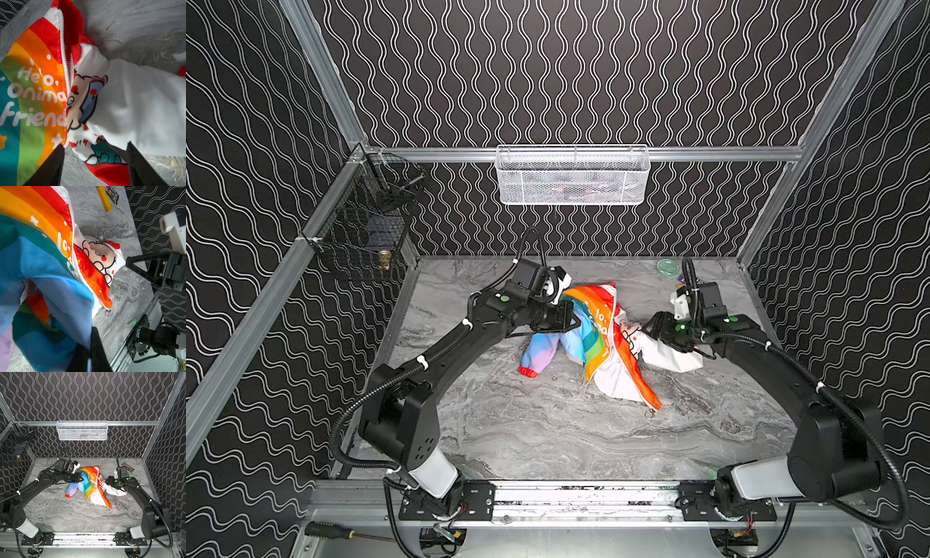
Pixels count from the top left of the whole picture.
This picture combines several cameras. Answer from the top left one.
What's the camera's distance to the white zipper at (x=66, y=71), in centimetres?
~18.5 centimetres
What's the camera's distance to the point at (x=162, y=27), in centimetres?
~17.2 centimetres
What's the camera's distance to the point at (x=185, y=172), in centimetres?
~16.5 centimetres
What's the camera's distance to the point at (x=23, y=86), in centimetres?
~18.7 centimetres
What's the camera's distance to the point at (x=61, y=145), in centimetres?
~9.3 centimetres
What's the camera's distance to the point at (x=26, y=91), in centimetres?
~18.8 centimetres
